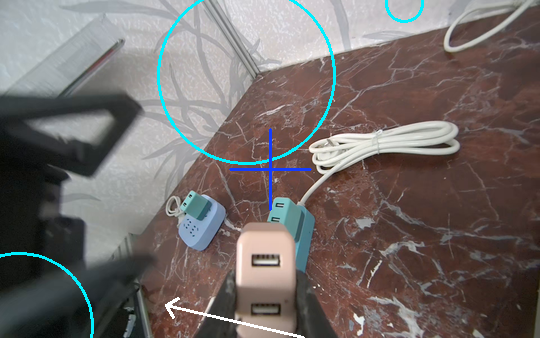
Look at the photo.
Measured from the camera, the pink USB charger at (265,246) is 8.3 centimeters away.
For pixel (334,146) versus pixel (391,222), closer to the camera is pixel (391,222).
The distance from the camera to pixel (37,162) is 11.5 centimeters.
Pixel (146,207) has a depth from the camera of 66.3 centimeters.
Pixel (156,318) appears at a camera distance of 36.5 centimeters.
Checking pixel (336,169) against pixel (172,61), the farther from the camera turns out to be pixel (172,61).
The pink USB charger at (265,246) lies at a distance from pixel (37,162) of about 14.6 centimeters.
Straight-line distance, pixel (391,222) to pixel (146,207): 71.1 centimeters.
